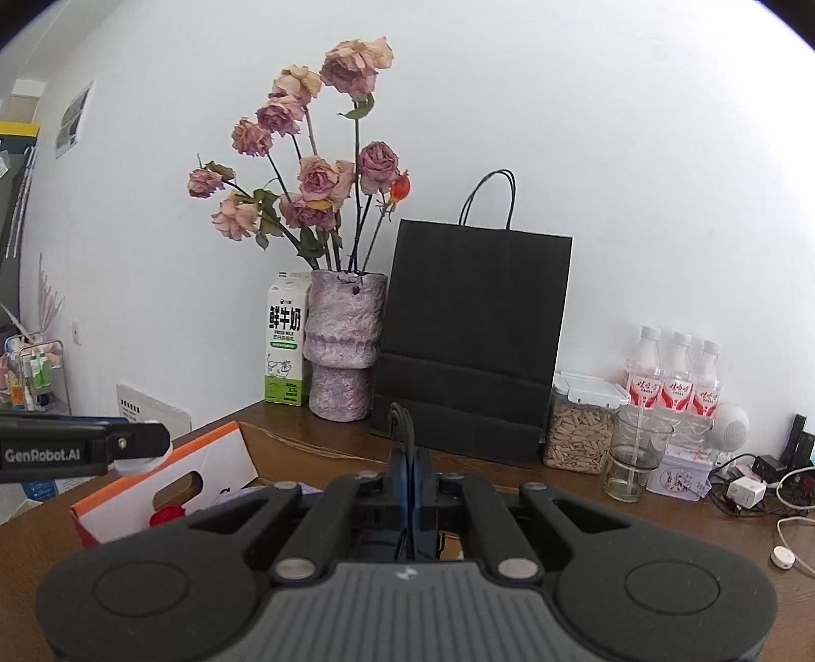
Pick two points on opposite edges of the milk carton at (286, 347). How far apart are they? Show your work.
Physical size ~ 22.9 cm
Edge pixels: (284, 403), (289, 273)
Size in the image = sqrt((289 - 284)**2 + (403 - 273)**2) = 130 px
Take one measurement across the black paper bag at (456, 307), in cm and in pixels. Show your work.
Physical size ~ 24.5 cm
Edge pixels: (388, 296), (560, 326)
Size in the image = sqrt((560 - 388)**2 + (326 - 296)**2) = 175 px
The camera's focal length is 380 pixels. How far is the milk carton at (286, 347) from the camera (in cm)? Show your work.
Depth = focal length * physical size / size in the image = 380 * 22.9 / 130 = 66.9 cm
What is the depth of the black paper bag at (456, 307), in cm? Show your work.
Depth = focal length * physical size / size in the image = 380 * 24.5 / 175 = 53.2 cm
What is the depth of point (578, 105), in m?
0.48
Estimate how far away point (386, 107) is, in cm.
58.6
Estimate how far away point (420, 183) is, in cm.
59.9
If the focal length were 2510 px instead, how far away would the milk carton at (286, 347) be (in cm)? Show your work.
Depth = focal length * physical size / size in the image = 2510 * 22.9 / 130 = 442.1 cm
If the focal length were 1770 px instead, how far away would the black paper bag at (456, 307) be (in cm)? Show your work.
Depth = focal length * physical size / size in the image = 1770 * 24.5 / 175 = 247.8 cm
